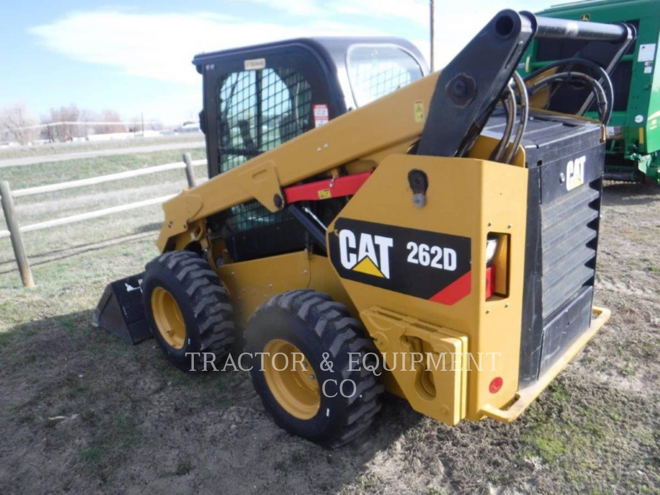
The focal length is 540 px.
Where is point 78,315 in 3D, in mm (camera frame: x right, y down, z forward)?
(-2297, 617, 4902)

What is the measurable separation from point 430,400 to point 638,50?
796cm

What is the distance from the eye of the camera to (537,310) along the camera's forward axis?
2512 mm

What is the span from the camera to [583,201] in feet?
9.33

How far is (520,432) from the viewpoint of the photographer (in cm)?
287

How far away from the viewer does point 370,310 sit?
2.56 metres

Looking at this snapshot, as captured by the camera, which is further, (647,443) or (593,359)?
(593,359)

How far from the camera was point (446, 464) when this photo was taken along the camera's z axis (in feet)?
8.86

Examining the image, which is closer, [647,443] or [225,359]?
[647,443]

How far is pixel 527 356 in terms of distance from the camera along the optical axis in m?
2.53

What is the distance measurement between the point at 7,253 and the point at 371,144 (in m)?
7.09

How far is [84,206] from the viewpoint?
11.8 metres

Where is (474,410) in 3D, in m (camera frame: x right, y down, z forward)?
(0.63, 0.71, 2.33)

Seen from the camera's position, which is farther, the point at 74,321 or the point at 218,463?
the point at 74,321

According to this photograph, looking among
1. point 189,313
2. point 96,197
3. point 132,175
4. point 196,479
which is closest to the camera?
point 196,479

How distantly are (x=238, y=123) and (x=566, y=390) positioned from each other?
266 centimetres

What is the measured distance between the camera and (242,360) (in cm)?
380

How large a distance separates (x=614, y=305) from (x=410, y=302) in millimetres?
2710

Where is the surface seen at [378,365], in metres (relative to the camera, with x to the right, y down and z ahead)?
(0.24, 0.57, 2.62)

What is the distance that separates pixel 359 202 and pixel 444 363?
816mm

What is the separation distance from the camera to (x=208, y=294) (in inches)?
137

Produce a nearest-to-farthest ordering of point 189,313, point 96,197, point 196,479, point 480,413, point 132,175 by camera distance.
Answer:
1. point 480,413
2. point 196,479
3. point 189,313
4. point 132,175
5. point 96,197

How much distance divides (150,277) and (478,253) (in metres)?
2.50
